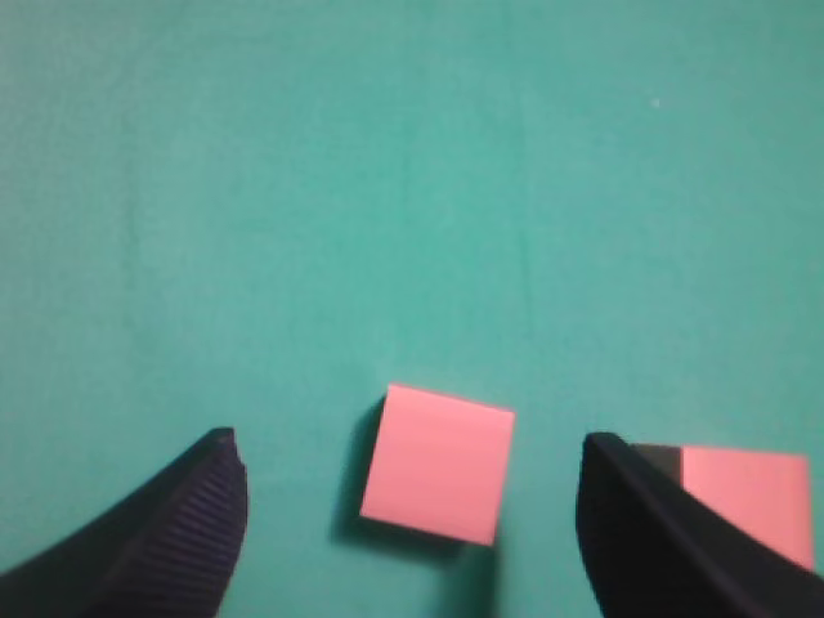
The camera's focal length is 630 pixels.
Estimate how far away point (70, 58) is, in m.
0.194
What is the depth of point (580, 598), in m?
0.161
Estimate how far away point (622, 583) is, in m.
0.098
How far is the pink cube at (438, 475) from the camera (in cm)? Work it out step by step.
Real size ≈ 2.9 cm
Endpoints: (426, 530), (455, 398)
Size in the image = sqrt((455 - 426)^2 + (530 - 398)^2) = 135 px
Depth = focal length * real size / size in the image = 630 * 2.9 / 135 = 13.5 cm
